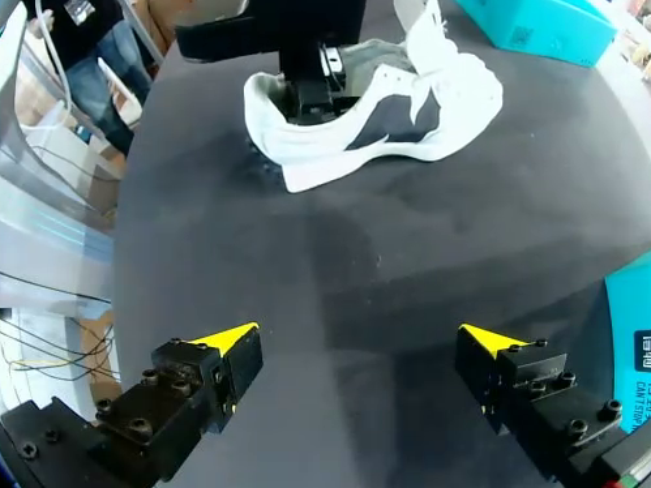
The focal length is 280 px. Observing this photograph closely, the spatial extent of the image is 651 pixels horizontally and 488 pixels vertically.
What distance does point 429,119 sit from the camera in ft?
0.756

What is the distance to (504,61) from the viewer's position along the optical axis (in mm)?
307

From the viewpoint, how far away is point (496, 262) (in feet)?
0.793

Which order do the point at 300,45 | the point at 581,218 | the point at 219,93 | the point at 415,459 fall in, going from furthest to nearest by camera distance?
the point at 219,93 → the point at 581,218 → the point at 415,459 → the point at 300,45

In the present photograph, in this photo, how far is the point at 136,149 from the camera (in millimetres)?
352

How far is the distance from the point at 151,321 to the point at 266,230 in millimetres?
187

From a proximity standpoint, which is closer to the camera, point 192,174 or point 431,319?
point 431,319

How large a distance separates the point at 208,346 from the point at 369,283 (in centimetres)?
19.2

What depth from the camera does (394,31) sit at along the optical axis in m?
0.346

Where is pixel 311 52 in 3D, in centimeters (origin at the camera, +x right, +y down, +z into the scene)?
(-1.2, -11.4, 13.5)

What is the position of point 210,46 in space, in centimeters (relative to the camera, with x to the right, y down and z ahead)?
(-7.0, -10.9, 11.6)

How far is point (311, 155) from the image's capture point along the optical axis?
23.7 centimetres

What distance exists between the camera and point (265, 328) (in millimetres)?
259

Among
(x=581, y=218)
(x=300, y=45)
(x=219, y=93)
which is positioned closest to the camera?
(x=300, y=45)

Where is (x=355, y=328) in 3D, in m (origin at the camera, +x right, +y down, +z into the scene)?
(0.027, 0.079, 0.248)

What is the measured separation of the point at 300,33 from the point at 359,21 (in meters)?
0.035

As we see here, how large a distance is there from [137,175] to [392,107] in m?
0.367

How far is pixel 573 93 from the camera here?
278 mm

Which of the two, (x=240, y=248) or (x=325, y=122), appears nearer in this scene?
(x=325, y=122)

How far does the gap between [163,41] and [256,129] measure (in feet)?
6.506

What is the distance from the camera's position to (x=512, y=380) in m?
0.059

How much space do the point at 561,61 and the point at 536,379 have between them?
0.619 m

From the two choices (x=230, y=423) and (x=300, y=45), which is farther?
(x=230, y=423)
